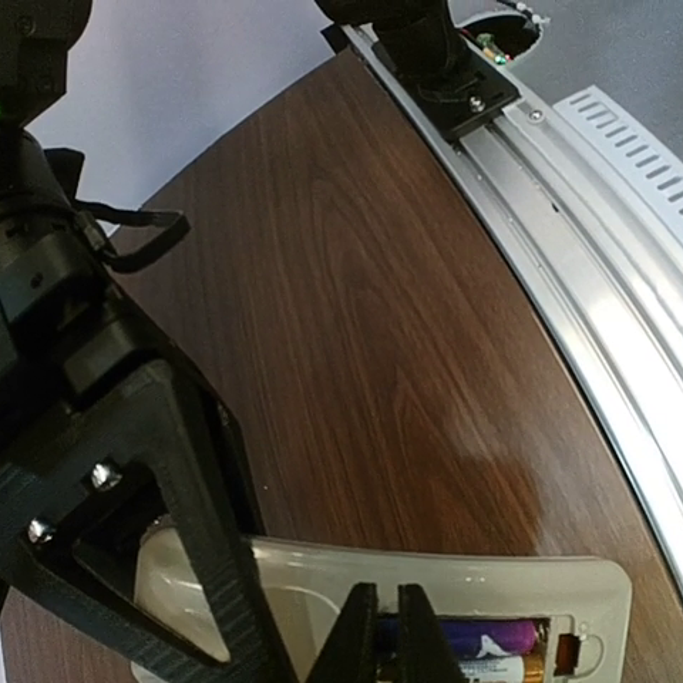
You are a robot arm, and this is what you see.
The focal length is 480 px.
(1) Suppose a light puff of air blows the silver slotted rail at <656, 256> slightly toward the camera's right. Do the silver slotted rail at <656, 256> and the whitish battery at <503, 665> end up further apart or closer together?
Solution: further apart
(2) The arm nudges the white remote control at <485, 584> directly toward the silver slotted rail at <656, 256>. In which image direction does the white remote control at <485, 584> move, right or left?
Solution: right
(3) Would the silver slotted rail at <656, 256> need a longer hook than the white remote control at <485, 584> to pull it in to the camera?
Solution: yes
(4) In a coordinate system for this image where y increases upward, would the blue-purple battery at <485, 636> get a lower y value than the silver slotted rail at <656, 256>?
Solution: yes
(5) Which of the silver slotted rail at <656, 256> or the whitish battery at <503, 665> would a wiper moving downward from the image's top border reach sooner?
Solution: the silver slotted rail
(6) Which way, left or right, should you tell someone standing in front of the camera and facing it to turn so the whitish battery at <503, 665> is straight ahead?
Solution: left
